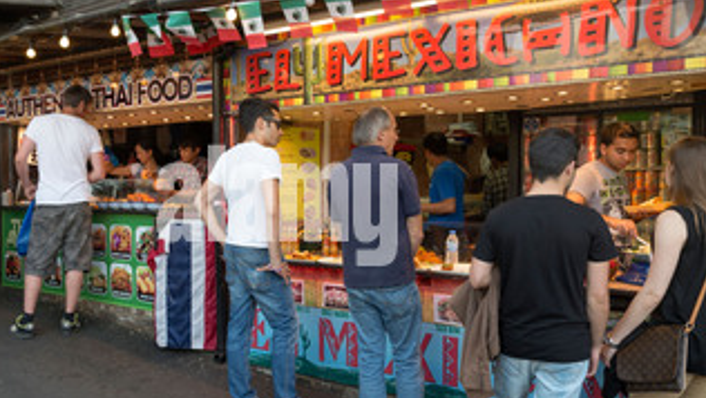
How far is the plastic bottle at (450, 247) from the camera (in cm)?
492.6
